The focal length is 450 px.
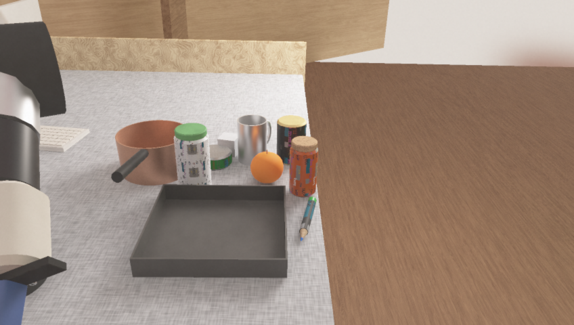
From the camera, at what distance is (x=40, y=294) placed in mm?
725

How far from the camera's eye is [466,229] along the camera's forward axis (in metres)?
2.40

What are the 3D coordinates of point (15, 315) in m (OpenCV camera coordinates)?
(-0.176, 0.099, 0.293)

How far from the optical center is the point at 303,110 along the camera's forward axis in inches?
58.89

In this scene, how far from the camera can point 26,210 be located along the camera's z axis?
1.019ft

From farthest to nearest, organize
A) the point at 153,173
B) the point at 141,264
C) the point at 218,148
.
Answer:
the point at 218,148
the point at 153,173
the point at 141,264

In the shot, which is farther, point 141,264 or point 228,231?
point 228,231

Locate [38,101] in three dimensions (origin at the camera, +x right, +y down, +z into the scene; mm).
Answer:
(-214, -53, 389)

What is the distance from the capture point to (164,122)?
1.14 meters

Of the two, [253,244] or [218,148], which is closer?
[253,244]

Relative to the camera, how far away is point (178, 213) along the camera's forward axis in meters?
0.93

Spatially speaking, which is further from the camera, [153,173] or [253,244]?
[153,173]

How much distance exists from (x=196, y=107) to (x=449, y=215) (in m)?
1.65

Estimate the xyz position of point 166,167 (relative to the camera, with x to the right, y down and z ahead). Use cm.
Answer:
(-27.5, 1.2, 103.0)

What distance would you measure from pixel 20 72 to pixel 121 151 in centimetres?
66.9

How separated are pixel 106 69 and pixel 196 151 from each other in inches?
44.04

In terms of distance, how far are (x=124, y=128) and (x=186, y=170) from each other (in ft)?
0.79

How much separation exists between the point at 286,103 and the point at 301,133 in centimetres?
46.1

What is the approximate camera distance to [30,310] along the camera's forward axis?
69.5 cm

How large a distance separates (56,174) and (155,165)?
10.25 inches

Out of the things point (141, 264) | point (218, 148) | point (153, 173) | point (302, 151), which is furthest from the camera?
point (218, 148)

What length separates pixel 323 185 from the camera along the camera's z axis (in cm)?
279.5

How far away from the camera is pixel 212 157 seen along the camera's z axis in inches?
43.17
